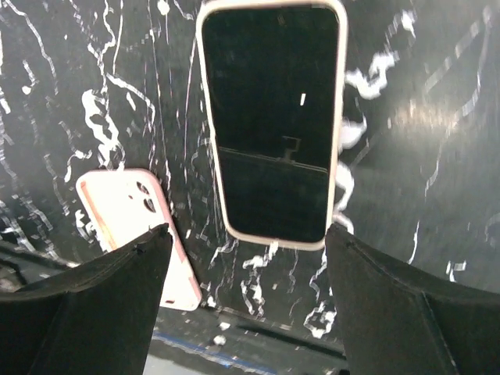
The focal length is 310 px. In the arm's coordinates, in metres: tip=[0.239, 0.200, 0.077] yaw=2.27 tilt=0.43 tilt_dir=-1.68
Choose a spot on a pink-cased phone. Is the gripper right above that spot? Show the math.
Pink-cased phone: at (123, 202)
Where the gripper would land: (274, 178)
Gap right in the picture ≈ -0.131 m
Gap up in the picture ≈ -0.050 m
Picture right, in the arm's axes = (cos(yaw), sin(yaw)) = (cos(2.27), sin(2.27)) = (-0.644, 0.765)
Picture up, in the arm's axes = (-sin(yaw), cos(yaw)) = (-0.765, -0.644)
Move = gap right × picture right + gap up × picture up = -0.131 × (-0.644, 0.765) + (-0.050) × (-0.765, -0.644) = (0.123, -0.068) m
New position = tip + move = (0.239, 0.200) + (0.123, -0.068) = (0.362, 0.132) m
Distance to move = √(0.123² + (-0.068)²) = 0.141 m
Lined up (within 0.02 m)? 0.141 ≥ 0.02, so no
